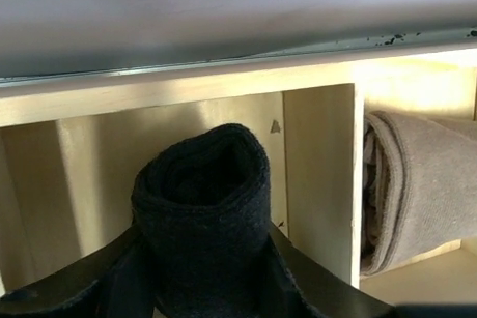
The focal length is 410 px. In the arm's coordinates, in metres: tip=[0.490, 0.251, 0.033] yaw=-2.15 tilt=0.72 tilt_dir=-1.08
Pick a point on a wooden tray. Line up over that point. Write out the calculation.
Wooden tray: at (319, 174)
Spot straight below the gripper: (208, 223)
Error right in the picture ~ 0.040 m
Error up in the picture ~ 0.018 m
Picture right, in the arm's axes = (cos(yaw), sin(yaw)) = (cos(-2.15), sin(-2.15)) = (-0.547, -0.837)
Picture up, in the arm's axes = (-sin(yaw), cos(yaw)) = (0.837, -0.547)
Move = error right * picture right + error up * picture up = 0.040 * (-0.547, -0.837) + 0.018 * (0.837, -0.547) = (-0.007, -0.043) m
Target = tip + move = (0.490, 0.251) + (-0.007, -0.043) = (0.483, 0.208) m
Length of the move = sqrt((-0.007)**2 + (-0.043)**2) = 0.044 m
Lined up before moving (within 0.02 m)? 0.044 >= 0.02, so no
